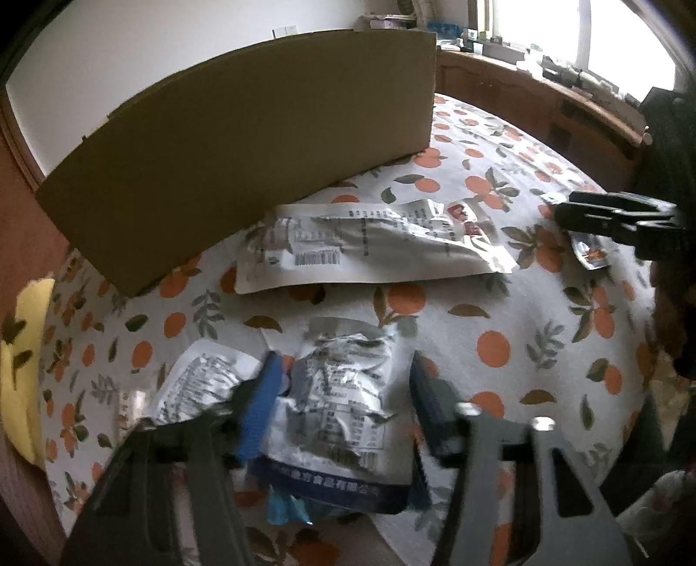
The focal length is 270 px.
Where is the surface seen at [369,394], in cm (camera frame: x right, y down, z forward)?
(0.9, 4.0, 9.6)

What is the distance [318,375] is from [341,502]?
0.053 metres

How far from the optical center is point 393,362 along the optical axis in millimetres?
110

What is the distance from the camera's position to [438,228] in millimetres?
161

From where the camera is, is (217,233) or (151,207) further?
(217,233)

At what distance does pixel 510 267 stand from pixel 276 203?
6.70 inches

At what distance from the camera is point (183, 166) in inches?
4.97

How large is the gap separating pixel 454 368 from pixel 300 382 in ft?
0.244

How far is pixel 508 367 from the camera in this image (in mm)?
117

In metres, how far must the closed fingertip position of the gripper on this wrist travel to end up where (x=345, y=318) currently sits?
0.023

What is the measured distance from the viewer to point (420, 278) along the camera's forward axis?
0.475ft

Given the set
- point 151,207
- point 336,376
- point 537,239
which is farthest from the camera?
point 537,239

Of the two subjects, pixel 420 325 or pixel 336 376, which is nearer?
pixel 336 376

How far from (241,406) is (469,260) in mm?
135

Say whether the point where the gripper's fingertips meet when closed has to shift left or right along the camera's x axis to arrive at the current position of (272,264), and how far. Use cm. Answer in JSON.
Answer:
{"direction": "left", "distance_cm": 4.1}

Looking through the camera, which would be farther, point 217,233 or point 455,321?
point 217,233

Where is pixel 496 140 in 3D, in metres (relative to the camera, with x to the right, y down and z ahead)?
(0.183, -0.180, 0.249)

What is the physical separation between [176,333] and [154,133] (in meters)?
0.123

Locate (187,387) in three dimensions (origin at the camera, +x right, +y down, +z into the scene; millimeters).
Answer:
(-77, 48, 107)

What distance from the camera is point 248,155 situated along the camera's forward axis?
0.485 ft

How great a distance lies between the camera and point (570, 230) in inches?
5.11

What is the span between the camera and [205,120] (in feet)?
0.370

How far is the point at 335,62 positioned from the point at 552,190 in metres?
0.229

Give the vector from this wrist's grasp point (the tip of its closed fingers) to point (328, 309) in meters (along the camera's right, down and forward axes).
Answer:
(-0.009, -0.024, 0.016)

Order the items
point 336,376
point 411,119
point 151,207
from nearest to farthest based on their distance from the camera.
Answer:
point 336,376
point 151,207
point 411,119

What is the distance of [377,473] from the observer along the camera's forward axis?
0.246 feet

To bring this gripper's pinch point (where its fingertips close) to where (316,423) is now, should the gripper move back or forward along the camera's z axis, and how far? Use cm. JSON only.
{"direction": "back", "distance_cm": 4.2}
